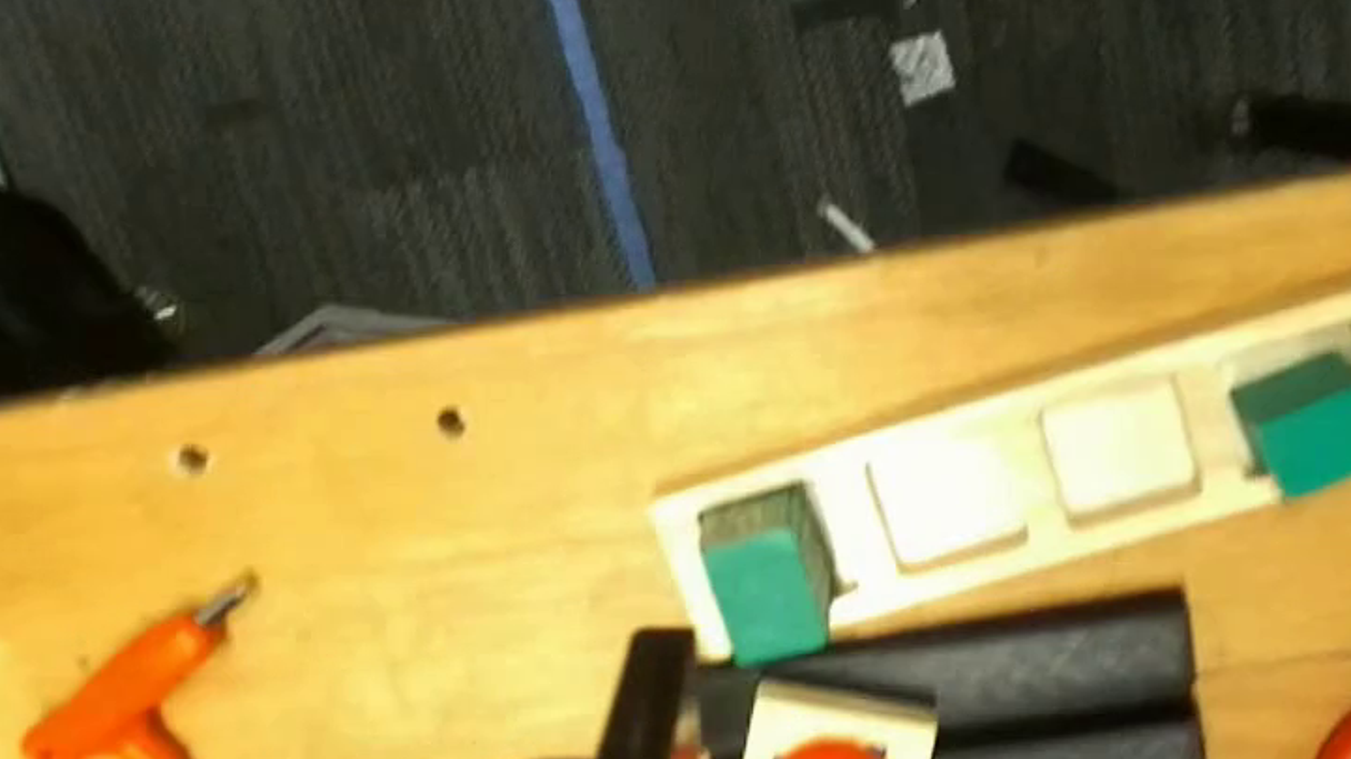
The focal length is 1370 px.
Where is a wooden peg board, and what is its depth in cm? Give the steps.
Pixel: (1093, 458)
Edge pixels: (1021, 384), (1072, 556)
Apparent size = √((1072 - 1021)² + (556 - 384)²) = 179 px
Real size ≈ 5.3 cm
Depth = focal length × real size / apparent size = 1370 × 5.3 / 179 = 40.6 cm
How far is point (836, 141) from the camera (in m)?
1.26
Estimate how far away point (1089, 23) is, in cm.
122.2
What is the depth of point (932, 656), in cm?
40.6
